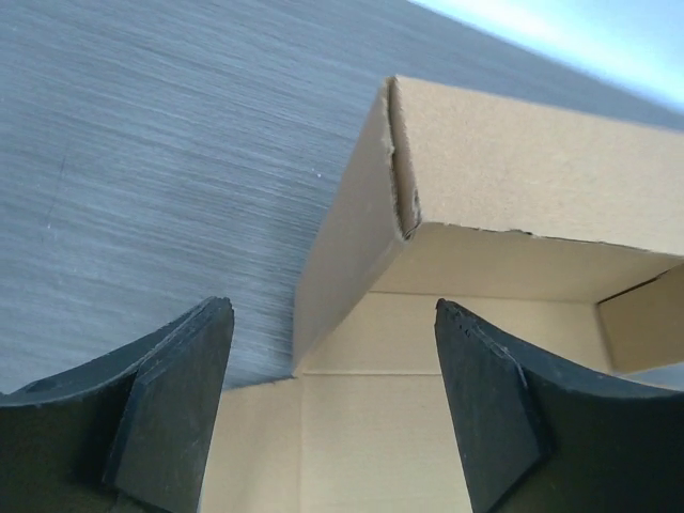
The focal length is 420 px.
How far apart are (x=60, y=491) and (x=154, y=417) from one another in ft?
0.082

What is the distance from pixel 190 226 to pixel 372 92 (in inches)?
7.69

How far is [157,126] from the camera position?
0.302 meters

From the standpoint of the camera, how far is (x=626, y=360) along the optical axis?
32.2cm

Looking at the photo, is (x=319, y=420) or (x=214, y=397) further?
(x=319, y=420)

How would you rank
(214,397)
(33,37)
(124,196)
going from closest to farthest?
(214,397)
(124,196)
(33,37)

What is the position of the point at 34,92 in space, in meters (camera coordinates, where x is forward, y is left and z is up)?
(0.286, 0.213, 0.115)

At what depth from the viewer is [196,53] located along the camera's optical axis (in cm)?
33.1

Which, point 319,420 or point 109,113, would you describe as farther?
point 109,113

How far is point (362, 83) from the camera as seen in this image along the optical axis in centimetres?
36.5

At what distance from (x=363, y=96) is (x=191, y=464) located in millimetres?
323

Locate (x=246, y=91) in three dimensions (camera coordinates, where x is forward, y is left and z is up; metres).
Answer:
(0.331, 0.077, 0.133)

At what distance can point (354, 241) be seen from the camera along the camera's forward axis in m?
0.153

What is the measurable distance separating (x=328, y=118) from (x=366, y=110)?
0.035 meters

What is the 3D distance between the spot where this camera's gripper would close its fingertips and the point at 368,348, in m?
0.147

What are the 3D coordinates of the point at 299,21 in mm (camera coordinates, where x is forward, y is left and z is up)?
(370, 38, 210)

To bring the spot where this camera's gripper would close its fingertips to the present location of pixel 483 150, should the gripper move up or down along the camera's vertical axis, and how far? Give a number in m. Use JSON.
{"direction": "up", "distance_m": 0.052}

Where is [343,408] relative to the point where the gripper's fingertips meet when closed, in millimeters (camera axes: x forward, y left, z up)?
(121, -4, -79)

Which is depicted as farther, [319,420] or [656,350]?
[656,350]

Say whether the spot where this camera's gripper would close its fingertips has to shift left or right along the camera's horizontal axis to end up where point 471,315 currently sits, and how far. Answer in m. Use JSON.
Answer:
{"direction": "right", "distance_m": 0.041}

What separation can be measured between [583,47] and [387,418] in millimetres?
453

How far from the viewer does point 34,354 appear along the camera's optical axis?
236 mm

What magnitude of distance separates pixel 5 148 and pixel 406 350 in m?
0.298

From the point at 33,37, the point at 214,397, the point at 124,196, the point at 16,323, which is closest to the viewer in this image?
the point at 214,397

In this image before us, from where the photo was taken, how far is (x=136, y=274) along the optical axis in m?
0.265

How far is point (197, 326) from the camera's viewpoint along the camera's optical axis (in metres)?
0.114

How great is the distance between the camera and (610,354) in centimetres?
33.6
